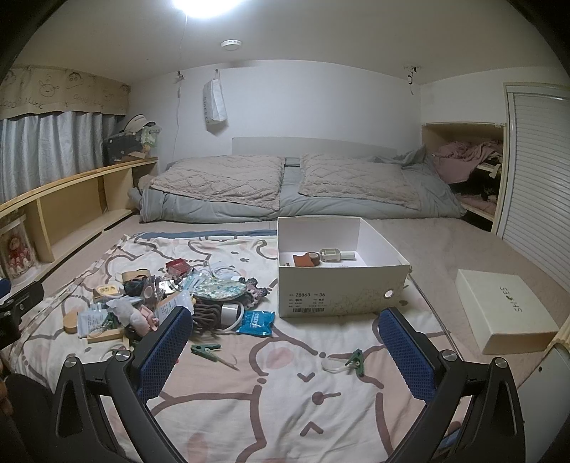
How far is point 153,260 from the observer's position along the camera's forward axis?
24.01 inches

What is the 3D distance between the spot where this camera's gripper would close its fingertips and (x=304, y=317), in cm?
30.8

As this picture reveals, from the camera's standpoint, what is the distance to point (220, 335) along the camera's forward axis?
0.361 meters

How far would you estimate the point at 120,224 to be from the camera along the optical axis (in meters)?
0.912

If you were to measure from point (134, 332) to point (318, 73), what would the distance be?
1604mm

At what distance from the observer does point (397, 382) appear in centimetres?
25.1

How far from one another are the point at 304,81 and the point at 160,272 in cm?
137.8

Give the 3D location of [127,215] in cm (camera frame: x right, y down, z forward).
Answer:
(-93.2, -17.2, 103.2)

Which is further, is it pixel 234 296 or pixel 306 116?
pixel 306 116

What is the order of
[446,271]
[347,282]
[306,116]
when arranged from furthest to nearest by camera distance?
[306,116]
[446,271]
[347,282]

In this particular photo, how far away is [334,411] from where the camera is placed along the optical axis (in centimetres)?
22.0

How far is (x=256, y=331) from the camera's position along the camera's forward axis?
36.7 centimetres

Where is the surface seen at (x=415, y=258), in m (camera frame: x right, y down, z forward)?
(0.437, 0.045, 0.660)

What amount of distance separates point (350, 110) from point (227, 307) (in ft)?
4.724

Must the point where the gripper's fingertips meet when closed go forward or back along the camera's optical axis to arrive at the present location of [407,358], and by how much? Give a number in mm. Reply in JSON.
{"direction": "back", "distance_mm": 55}

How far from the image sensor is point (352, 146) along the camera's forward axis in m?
1.338

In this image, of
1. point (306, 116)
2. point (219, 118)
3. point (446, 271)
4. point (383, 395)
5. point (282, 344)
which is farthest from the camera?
point (306, 116)

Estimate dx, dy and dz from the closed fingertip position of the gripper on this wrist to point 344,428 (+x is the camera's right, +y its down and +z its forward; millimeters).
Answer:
(70, 190, 65)

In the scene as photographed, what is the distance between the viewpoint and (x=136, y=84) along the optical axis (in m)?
1.001

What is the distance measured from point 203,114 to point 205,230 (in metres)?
0.870

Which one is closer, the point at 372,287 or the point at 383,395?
the point at 383,395

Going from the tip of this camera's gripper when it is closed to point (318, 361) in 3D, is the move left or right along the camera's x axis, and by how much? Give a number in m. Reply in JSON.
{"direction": "right", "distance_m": 0.049}

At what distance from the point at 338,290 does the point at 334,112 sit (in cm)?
130.3

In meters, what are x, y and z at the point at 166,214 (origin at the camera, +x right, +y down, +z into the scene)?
(-0.596, -0.150, 0.960)

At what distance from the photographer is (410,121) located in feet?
4.159

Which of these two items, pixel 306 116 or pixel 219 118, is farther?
pixel 306 116

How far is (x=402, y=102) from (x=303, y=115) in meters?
0.777
